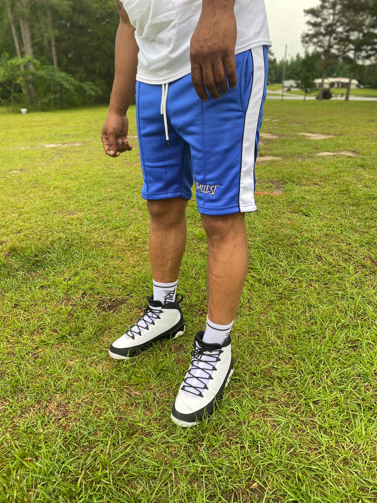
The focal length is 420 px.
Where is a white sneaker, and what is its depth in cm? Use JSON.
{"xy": [203, 381], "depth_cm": 115.9}
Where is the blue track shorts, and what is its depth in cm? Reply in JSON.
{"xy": [204, 139], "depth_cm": 106.8}
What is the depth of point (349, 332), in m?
1.370
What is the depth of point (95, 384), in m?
1.231
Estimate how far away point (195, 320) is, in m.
1.501
